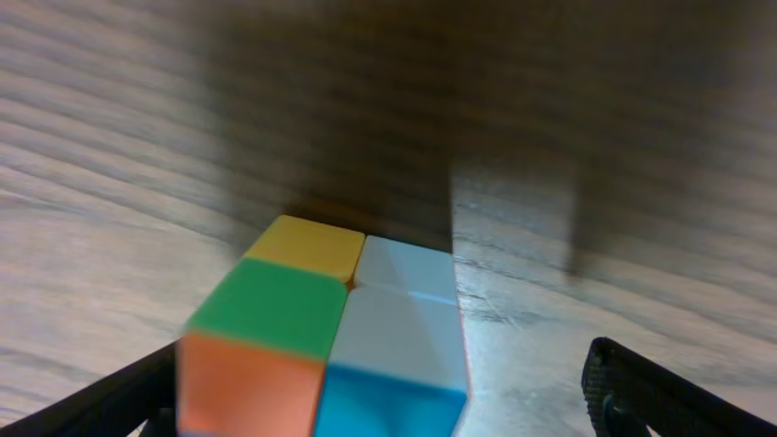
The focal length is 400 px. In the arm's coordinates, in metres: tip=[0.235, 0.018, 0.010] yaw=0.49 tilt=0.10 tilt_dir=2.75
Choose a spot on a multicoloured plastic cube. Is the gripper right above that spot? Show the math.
Multicoloured plastic cube: pixel (328, 328)
Spot straight below the gripper: (394, 301)
Offset right in the image ≈ -0.010 m
Offset up in the image ≈ 0.020 m (as if seen from straight overhead; perspective puts the point's pixel below the landing spot)
Image right, in the arm's axes = (cos(yaw), sin(yaw)) = (cos(0.49), sin(0.49)) = (0.882, 0.471)
Image up, in the arm's axes = (-sin(yaw), cos(yaw)) = (-0.471, 0.882)
Move = offset right × image right + offset up × image up = -0.010 × (0.882, 0.471) + 0.020 × (-0.471, 0.882) = (-0.018, 0.013) m
Goal = tip + move = (0.235, 0.018) + (-0.018, 0.013) = (0.217, 0.031) m
Distance to move = √((-0.018)² + 0.013²) = 0.022 m
Lined up (within 0.02 m)? 0.022 ≥ 0.02, so no
